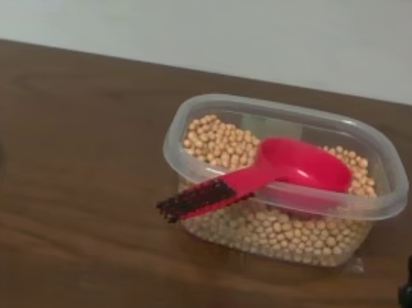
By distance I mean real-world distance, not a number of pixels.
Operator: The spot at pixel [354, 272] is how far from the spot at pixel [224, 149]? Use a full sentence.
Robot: The Euclidean distance from the spot at pixel [224, 149] to the spot at pixel [354, 272] measures 12.2 centimetres.
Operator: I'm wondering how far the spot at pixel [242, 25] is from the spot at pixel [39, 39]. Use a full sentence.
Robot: As the crow flies, the spot at pixel [39, 39] to the spot at pixel [242, 25] is 25.8 centimetres.
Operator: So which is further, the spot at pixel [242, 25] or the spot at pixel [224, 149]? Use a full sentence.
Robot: Depth comparison of the spot at pixel [242, 25] and the spot at pixel [224, 149]: the farther is the spot at pixel [242, 25].
